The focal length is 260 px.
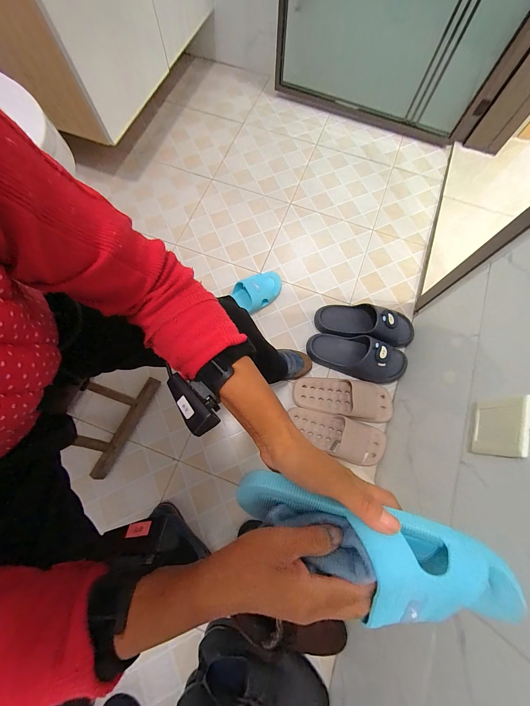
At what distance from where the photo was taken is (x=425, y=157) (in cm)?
105.1

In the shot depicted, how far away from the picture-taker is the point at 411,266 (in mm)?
888

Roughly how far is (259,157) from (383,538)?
1255 mm

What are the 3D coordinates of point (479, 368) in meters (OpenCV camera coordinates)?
(0.413, 0.029, 0.511)

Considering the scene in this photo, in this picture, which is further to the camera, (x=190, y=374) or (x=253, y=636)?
(x=253, y=636)

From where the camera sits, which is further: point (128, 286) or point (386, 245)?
point (386, 245)

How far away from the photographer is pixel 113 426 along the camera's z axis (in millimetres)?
762

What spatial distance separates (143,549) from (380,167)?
1300 millimetres

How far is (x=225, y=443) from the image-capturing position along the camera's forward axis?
0.734 m

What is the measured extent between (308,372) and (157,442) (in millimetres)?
464

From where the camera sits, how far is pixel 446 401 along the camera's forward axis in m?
0.680

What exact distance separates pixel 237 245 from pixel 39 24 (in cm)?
62.5

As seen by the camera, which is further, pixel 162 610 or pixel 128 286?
pixel 128 286

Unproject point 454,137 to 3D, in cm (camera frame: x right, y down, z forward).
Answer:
(74.8, -85.2, 104.4)

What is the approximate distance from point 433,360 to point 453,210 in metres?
0.595

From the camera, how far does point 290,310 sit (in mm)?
845

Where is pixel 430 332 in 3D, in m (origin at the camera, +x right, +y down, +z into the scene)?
(0.499, -0.063, 0.798)

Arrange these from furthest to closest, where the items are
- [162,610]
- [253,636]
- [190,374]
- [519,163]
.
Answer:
[519,163] > [253,636] > [190,374] > [162,610]

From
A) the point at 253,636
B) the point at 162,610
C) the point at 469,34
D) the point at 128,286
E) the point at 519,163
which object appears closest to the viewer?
the point at 162,610

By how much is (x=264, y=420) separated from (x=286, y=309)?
2.079ft

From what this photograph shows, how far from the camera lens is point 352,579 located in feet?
0.665

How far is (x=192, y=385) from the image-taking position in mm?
286

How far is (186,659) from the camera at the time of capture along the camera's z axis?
1.933 ft
